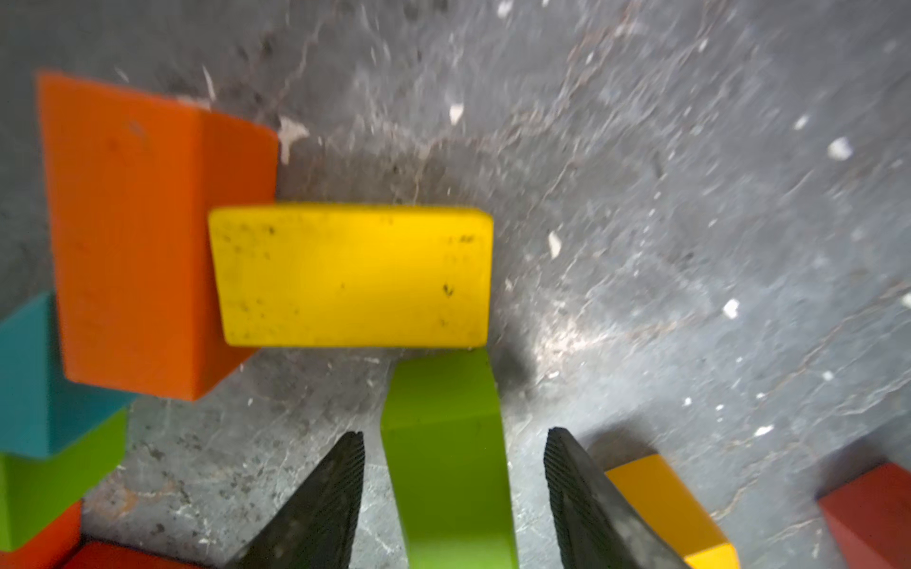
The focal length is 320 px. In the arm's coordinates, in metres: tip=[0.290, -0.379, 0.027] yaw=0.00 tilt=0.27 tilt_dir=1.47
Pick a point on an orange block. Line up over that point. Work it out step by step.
Orange block: pixel (127, 235)
Going straight down, the gripper lands at: (454, 426)
Error right in the picture ~ -0.063 m
Error up in the picture ~ 0.063 m
Picture right, in the arm's axes = (cos(yaw), sin(yaw)) = (cos(0.00), sin(0.00)) = (1.000, 0.000)
Picture up, in the arm's axes = (-sin(yaw), cos(yaw)) = (0.000, 1.000)
Move = error right * picture right + error up * picture up = -0.063 * (1.000, 0.000) + 0.063 * (0.000, 1.000) = (-0.063, 0.063) m
Goal = tip + move = (0.290, -0.379) + (-0.063, 0.063) = (0.227, -0.316) m
Distance to move = sqrt((-0.063)**2 + 0.063**2) = 0.089 m
Lined up before the move (within 0.02 m)? 0.089 >= 0.02, so no
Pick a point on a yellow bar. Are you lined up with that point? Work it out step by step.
Yellow bar: pixel (352, 275)
Going straight down, the gripper lands at: (454, 426)
Error right in the picture ~ -0.021 m
Error up in the picture ~ 0.055 m
Picture right, in the arm's axes = (cos(yaw), sin(yaw)) = (cos(0.00), sin(0.00)) = (1.000, 0.000)
Picture up, in the arm's axes = (-sin(yaw), cos(yaw)) = (0.000, 1.000)
Move = error right * picture right + error up * picture up = -0.021 * (1.000, 0.000) + 0.055 * (0.000, 1.000) = (-0.021, 0.055) m
Goal = tip + move = (0.290, -0.379) + (-0.021, 0.055) = (0.269, -0.324) m
Distance to move = sqrt((-0.021)**2 + 0.055**2) = 0.059 m
Lined up (within 0.02 m)? 0.059 >= 0.02, so no
